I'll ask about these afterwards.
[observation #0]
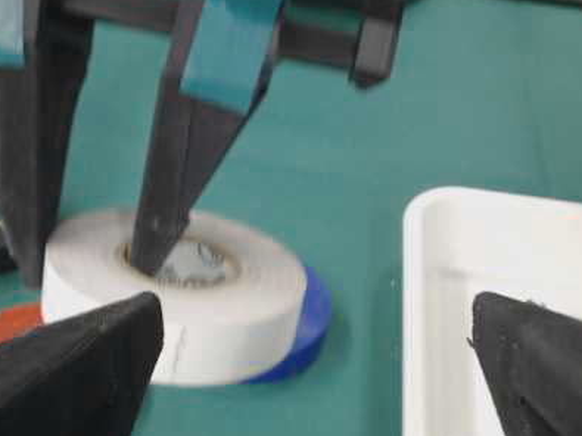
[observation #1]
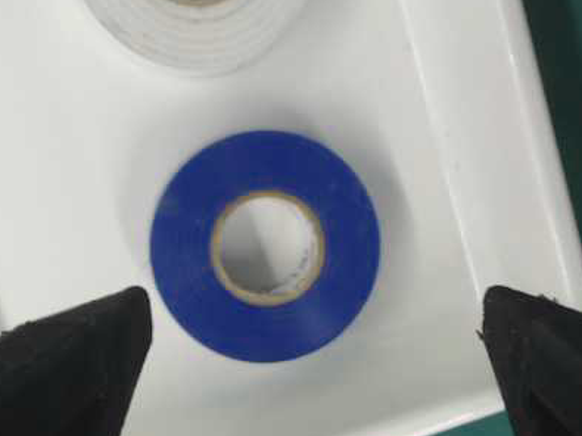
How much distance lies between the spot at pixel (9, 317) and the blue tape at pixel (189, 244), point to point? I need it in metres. My estimate is 0.066m.
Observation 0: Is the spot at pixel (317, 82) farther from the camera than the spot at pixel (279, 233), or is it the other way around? Farther: the spot at pixel (317, 82)
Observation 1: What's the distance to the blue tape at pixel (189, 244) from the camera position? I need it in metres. Estimated at 0.306m.
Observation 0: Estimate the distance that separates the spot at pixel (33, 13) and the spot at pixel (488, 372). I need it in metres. Just about 0.153m.
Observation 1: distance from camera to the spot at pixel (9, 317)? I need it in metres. The spot at pixel (9, 317) sits about 0.317m away.
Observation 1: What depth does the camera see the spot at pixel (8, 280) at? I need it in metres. It's roughly 0.317m from the lens.
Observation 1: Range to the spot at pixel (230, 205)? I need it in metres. Maybe 0.307m.
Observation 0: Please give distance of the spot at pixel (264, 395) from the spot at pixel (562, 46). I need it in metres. Roughly 0.397m.
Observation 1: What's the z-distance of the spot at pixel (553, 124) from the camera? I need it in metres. The camera is 0.344m from the spot at pixel (553, 124).
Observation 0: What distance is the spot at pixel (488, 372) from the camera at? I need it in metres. Somewhere near 0.151m.
